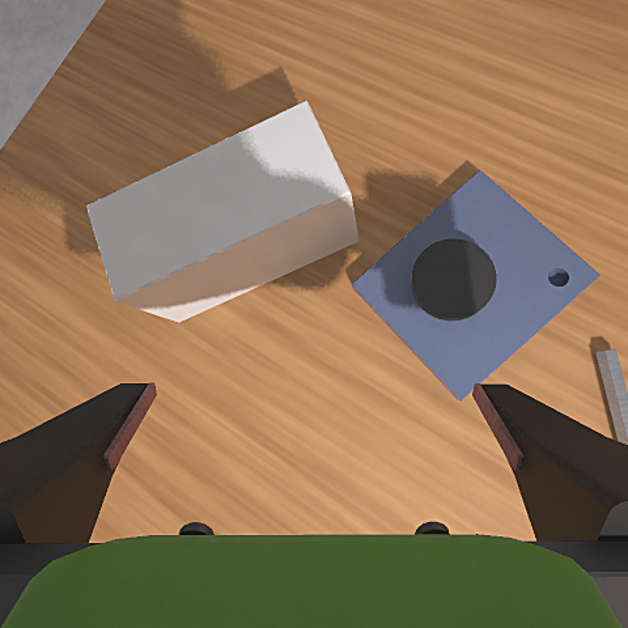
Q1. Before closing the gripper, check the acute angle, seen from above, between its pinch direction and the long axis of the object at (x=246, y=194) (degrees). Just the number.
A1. 23

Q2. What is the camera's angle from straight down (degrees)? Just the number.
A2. 14

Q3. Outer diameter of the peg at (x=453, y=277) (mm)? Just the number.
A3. 33

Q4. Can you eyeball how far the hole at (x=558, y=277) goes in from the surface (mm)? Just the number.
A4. 6

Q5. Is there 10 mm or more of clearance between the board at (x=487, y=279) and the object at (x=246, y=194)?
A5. Yes.

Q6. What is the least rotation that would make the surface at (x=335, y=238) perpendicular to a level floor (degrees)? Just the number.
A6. 0

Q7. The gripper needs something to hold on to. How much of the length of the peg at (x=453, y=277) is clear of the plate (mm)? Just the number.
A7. 8

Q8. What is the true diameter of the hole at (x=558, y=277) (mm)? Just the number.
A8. 8

